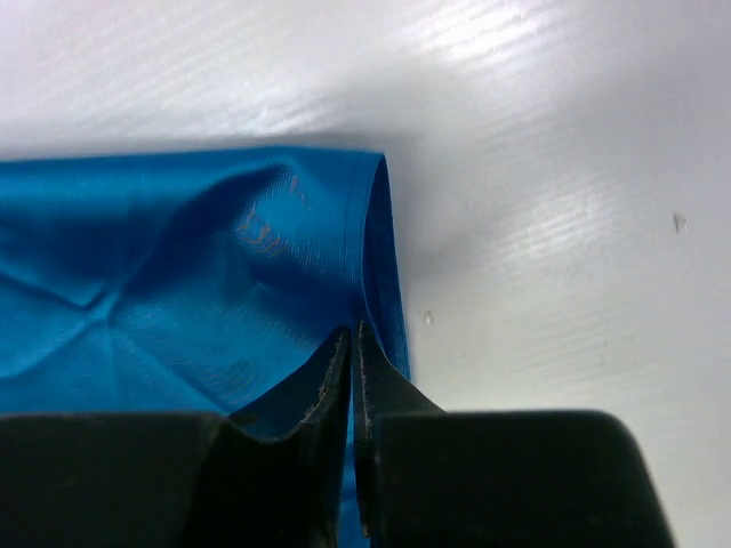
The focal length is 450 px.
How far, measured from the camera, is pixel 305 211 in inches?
6.06

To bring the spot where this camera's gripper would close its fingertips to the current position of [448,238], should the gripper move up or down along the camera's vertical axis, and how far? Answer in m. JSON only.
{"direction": "up", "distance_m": 0.033}

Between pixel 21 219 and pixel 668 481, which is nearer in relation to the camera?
pixel 21 219

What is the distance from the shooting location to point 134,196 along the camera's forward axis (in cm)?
16.0

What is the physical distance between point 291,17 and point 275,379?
0.439 ft

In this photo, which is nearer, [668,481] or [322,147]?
[322,147]

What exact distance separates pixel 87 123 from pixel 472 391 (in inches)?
7.01

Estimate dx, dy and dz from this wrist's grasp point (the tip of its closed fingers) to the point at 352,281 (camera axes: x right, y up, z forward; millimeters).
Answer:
(0, 18, 10)

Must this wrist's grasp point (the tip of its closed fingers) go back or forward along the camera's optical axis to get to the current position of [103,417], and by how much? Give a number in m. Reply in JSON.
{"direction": "back", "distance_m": 0.115}

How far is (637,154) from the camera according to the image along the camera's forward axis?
147 millimetres

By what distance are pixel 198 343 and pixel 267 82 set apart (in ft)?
0.350

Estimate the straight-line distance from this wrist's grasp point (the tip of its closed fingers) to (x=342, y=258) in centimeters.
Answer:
2.7

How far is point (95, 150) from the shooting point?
16.4 cm

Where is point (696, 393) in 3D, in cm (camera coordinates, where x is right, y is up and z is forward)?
(12.9, -4.6, 17.6)

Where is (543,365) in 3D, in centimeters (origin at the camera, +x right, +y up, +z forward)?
(7.0, -3.5, 17.8)

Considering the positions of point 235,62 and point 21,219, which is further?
point 21,219

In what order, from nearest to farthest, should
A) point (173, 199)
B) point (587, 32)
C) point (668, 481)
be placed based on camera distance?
point (587, 32)
point (173, 199)
point (668, 481)

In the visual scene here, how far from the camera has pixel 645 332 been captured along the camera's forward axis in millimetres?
169

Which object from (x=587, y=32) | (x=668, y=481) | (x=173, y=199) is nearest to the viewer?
(x=587, y=32)

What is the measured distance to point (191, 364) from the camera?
0.192 metres

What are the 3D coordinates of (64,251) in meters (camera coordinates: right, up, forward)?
(-0.119, 0.010, 0.175)

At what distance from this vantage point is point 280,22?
0.468 ft

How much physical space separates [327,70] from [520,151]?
0.227ft

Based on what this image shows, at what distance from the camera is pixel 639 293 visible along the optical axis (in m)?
0.164

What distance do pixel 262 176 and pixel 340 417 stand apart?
0.332 feet

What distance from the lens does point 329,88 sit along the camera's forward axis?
14.9cm

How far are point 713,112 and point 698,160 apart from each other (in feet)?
0.048
